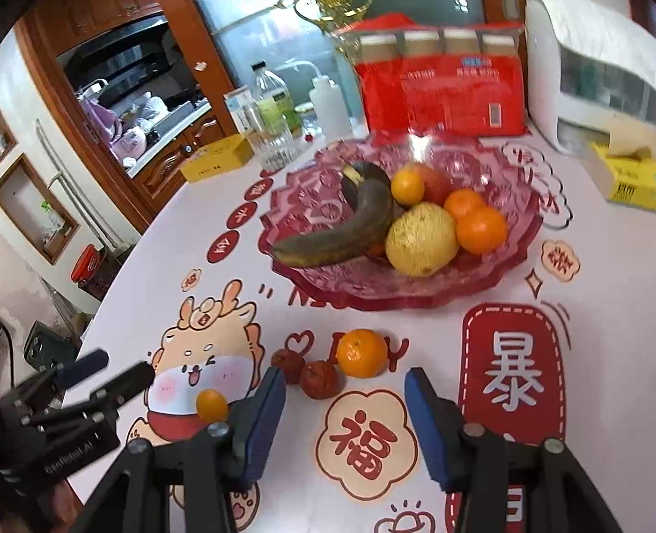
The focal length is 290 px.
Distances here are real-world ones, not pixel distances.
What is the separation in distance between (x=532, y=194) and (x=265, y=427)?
27.1cm

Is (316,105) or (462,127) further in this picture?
(316,105)

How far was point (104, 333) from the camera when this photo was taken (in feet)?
1.280

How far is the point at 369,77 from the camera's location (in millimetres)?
369

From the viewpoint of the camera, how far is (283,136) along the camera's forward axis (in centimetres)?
48.9

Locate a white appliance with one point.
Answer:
(597, 75)

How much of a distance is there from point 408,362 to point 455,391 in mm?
48

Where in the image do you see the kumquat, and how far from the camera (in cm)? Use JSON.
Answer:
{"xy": [211, 405], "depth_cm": 22.0}

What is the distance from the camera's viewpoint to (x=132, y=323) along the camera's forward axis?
37.3 cm

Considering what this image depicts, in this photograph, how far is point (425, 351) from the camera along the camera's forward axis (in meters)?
0.223

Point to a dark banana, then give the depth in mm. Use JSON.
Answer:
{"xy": [344, 239], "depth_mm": 226}

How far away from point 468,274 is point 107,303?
60.5cm

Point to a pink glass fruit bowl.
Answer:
(522,244)

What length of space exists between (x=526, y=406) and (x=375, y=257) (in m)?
0.207

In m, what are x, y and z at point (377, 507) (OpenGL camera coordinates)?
(0.034, -0.174, -0.152)

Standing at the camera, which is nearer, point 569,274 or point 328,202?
point 569,274

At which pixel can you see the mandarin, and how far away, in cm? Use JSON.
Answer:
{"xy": [361, 354], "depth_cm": 20.6}

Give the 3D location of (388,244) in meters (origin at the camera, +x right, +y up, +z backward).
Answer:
(0.052, 0.020, -0.244)

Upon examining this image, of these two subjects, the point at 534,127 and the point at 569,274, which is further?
the point at 534,127

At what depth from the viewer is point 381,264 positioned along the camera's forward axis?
289 mm

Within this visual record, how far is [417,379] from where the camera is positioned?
10.1 cm

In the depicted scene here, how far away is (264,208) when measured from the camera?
1.433ft

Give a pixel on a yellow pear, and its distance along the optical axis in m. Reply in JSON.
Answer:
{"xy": [421, 239], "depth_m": 0.223}
